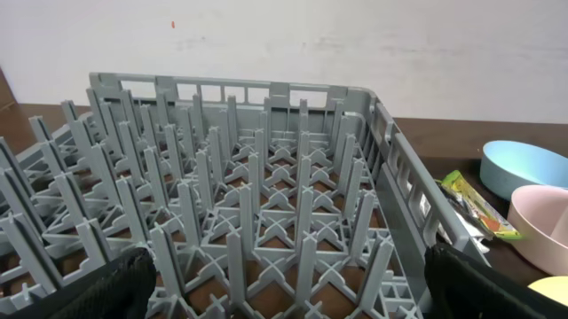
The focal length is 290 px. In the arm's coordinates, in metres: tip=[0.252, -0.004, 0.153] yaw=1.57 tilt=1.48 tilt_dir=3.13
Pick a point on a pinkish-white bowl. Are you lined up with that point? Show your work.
Pinkish-white bowl: at (535, 198)
Going straight down, the gripper lands: below the image
Offset right in the image: about 0.308 m
Offset up in the image: about 0.204 m
Image right, in the arm's axes = (cos(yaw), sin(yaw)) = (cos(1.57), sin(1.57)) = (0.001, 1.000)
Image up, in the arm's axes = (-sin(yaw), cos(yaw)) = (-1.000, 0.001)
Move = offset right * image right + offset up * image up = 0.308 * (0.001, 1.000) + 0.204 * (-1.000, 0.001) = (-0.204, 0.308) m
New position = tip + move = (0.252, -0.004) + (-0.204, 0.308) = (0.048, 0.304) m
Distance to move = sqrt((-0.204)^2 + 0.308^2) = 0.369 m
Lined up (within 0.02 m)? 0.369 >= 0.02, so no
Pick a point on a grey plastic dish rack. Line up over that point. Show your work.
Grey plastic dish rack: at (227, 182)
Going straight down, the gripper lands: below the image
Offset right in the image: about -0.066 m
Offset up in the image: about 0.254 m
Image right, in the arm's axes = (cos(yaw), sin(yaw)) = (cos(1.57), sin(1.57)) = (0.001, 1.000)
Image up, in the arm's axes = (-sin(yaw), cos(yaw)) = (-1.000, 0.001)
Move = offset right * image right + offset up * image up = -0.066 * (0.001, 1.000) + 0.254 * (-1.000, 0.001) = (-0.254, -0.066) m
New position = tip + move = (0.252, -0.004) + (-0.254, -0.066) = (-0.002, -0.070) m
Distance to move = sqrt((-0.254)^2 + (-0.066)^2) = 0.262 m
Lined up before moving (within 0.02 m)? 0.262 >= 0.02, so no
